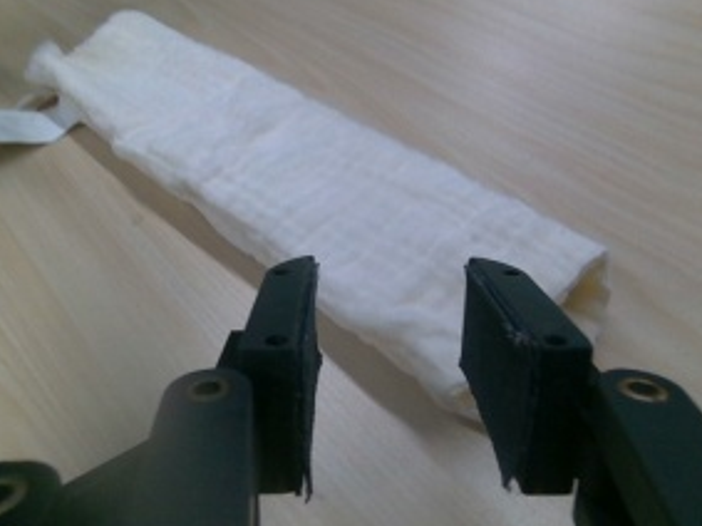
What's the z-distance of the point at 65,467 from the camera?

161 mm

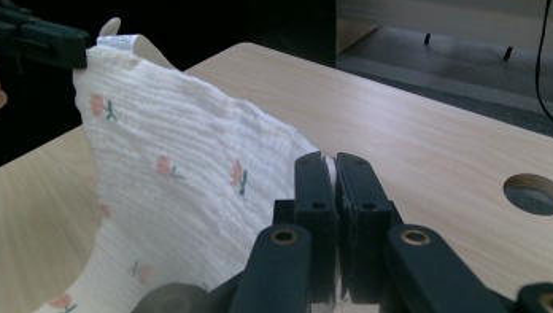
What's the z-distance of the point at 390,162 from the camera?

351 mm

